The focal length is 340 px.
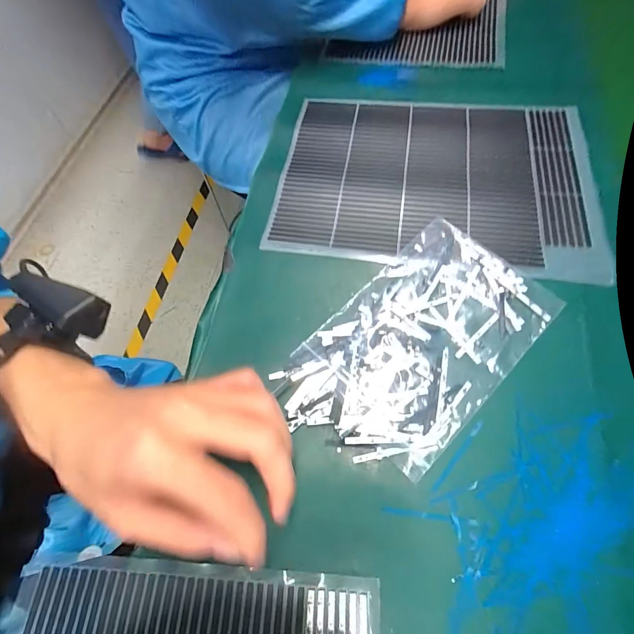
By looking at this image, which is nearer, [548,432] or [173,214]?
[548,432]

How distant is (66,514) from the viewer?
320 millimetres

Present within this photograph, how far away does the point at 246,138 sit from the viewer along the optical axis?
607mm

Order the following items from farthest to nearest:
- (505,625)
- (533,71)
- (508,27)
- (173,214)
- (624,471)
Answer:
1. (173,214)
2. (508,27)
3. (533,71)
4. (624,471)
5. (505,625)

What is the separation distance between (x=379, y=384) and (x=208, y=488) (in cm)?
13.8

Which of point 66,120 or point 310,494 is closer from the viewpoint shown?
point 310,494

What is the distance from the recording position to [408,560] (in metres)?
0.216

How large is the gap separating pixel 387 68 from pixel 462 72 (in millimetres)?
92

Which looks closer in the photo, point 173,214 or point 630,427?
point 630,427

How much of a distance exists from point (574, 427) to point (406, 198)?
237mm

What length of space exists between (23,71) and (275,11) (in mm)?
1233

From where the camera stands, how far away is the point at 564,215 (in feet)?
1.043

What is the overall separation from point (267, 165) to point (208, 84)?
0.342 meters

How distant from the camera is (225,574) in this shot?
22.0 cm

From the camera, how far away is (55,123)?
1.241 m

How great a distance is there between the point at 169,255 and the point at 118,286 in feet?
0.639

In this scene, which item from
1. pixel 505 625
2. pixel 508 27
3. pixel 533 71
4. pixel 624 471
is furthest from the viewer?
pixel 508 27

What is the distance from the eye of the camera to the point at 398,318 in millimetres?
280

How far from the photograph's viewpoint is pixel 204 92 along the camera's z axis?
0.585m

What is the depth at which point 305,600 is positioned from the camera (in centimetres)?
21.0

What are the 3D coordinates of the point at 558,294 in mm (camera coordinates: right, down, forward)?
(201, -19, 282)

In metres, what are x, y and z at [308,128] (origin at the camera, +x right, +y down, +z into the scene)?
(-0.010, -0.219, 0.393)

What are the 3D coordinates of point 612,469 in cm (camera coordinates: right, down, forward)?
(19.8, 10.2, 22.5)
